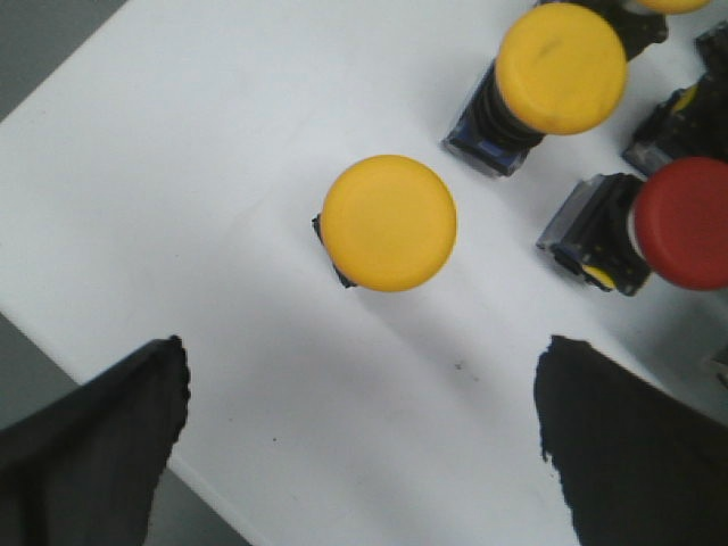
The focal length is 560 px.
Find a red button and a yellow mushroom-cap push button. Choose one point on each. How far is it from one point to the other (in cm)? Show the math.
Red button: at (680, 207), depth ≈ 15.9 cm
Yellow mushroom-cap push button: at (385, 224), depth ≈ 15.2 cm
Gap in the image plane ≈ 8.4 cm
Depth gap = 15.9 - 15.2 = 0.7 cm
Straight-line distance = sqrt(gap in the image plane^2 + depth gap^2) = sqrt(8.4^2 + 0.7^2) = 8.4 cm
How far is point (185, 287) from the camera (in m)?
0.22
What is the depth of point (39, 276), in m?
0.21
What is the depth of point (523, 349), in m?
0.23
